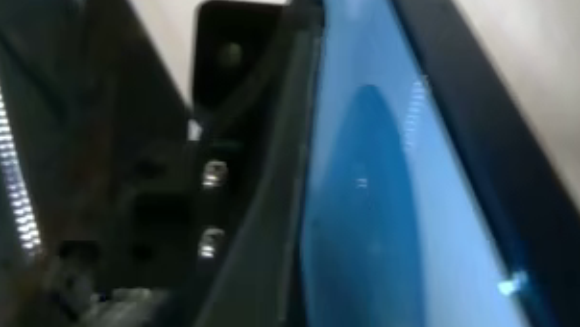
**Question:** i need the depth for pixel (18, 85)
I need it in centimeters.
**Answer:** 218

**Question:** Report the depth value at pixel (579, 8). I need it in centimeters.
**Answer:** 49

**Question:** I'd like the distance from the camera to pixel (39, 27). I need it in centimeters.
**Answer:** 234

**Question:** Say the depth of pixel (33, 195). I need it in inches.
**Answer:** 81

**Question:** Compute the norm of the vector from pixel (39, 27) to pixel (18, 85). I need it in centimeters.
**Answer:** 28

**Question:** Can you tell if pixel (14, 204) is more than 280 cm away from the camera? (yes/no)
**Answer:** No.

